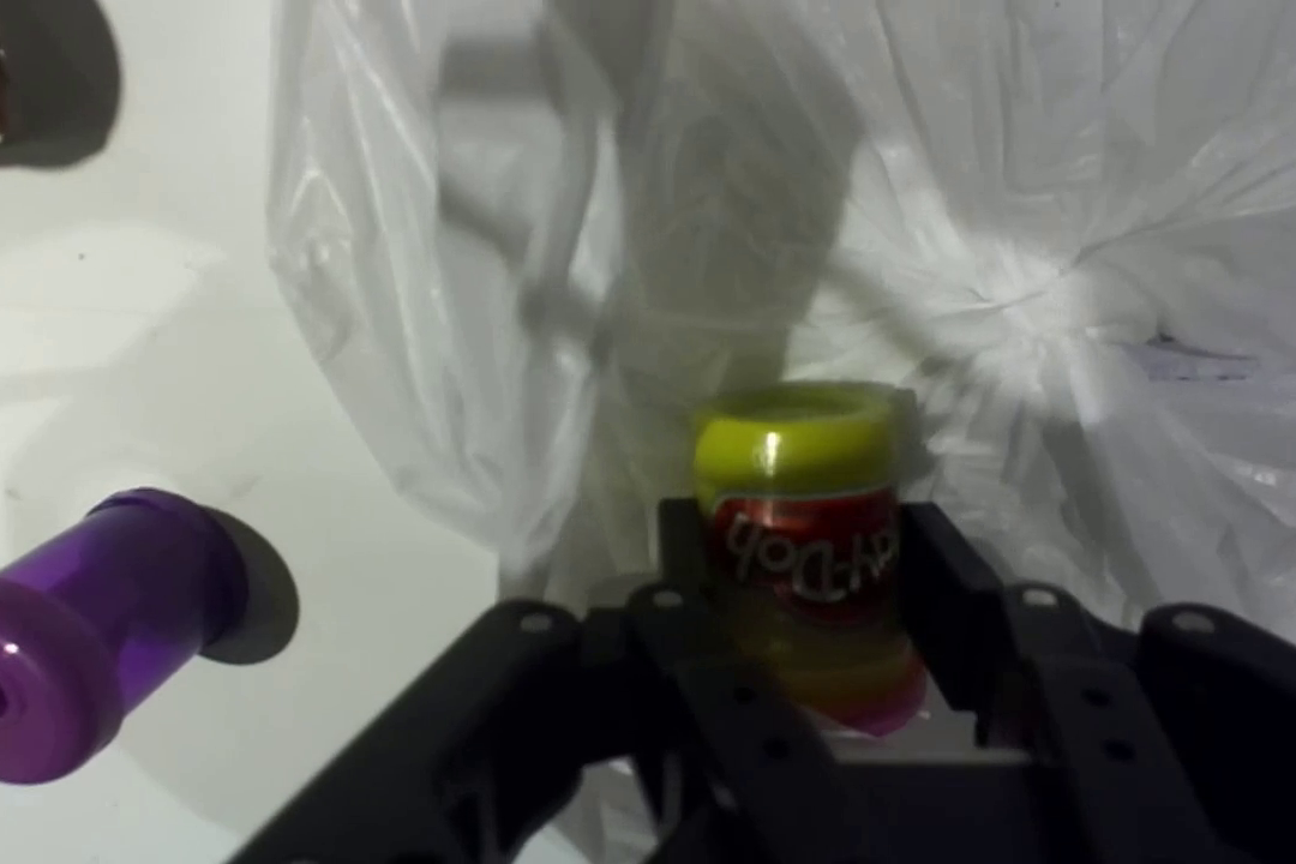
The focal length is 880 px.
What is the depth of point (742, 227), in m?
0.170
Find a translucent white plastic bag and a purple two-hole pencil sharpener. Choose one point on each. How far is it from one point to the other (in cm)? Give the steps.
Translucent white plastic bag: pixel (1036, 208), depth ≈ 15.7 cm
Purple two-hole pencil sharpener: pixel (43, 646), depth ≈ 17.3 cm
Offset in the image plane ≈ 20.5 cm
Depth offset = 17.3 - 15.7 = 1.6 cm
Distance = sqrt(offset in the image plane^2 + depth offset^2) = sqrt(20.5^2 + 1.6^2) = 20.6 cm
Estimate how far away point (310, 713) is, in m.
0.241
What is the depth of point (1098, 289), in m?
0.159
